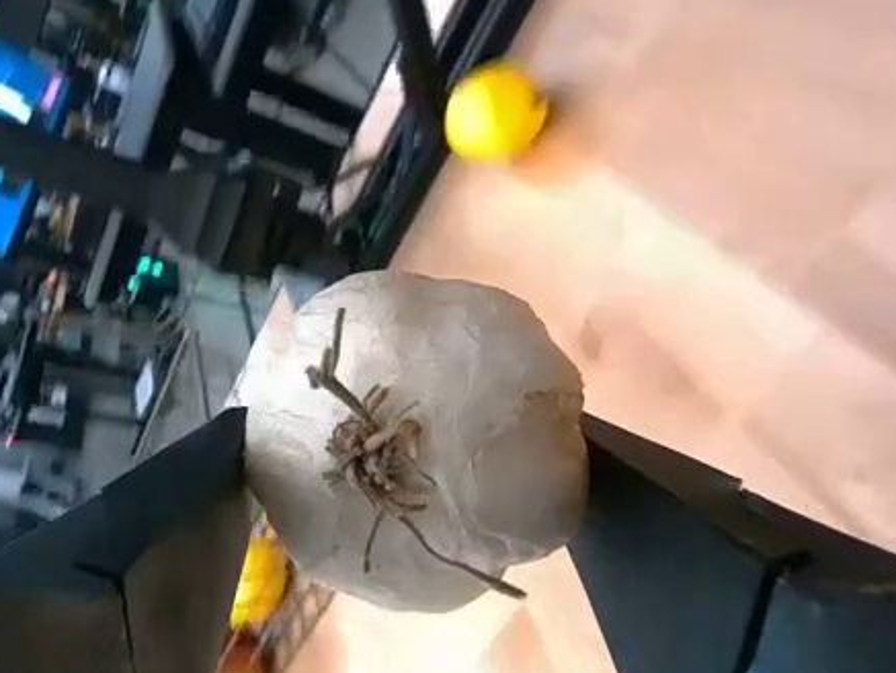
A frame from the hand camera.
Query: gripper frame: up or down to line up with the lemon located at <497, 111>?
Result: Up.
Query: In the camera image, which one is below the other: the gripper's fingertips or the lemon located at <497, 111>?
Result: The gripper's fingertips.
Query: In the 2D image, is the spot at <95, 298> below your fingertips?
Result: No.
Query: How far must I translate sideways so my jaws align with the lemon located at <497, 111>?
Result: 7.4 centimeters right.
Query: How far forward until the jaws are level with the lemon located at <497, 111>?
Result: 31.8 centimeters.
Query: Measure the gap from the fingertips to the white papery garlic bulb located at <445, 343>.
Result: 3.4 centimeters.
